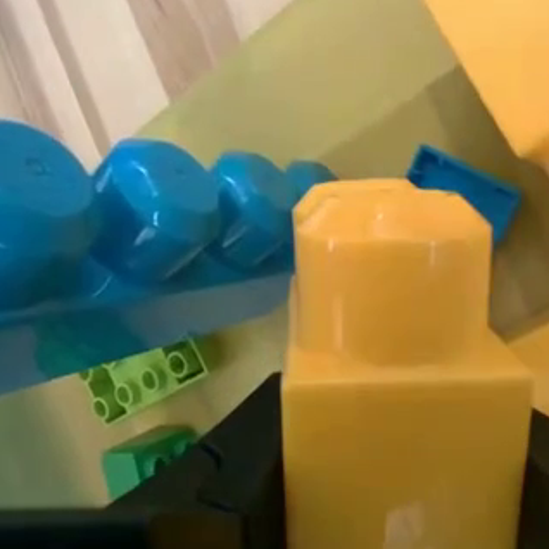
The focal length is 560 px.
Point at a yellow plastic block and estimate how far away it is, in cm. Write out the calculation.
Position in the image: (406, 385)
Opposite edges: (283, 395), (530, 395)
Span in pixels = 530 − 283 = 247 px
Real span ≈ 3.1 cm
Depth = focal length × real span / span in pixels = 560 × 3.1 / 247 = 7.0 cm
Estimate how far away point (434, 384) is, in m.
0.069
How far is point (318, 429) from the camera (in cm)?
7.1
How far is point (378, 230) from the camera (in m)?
0.071
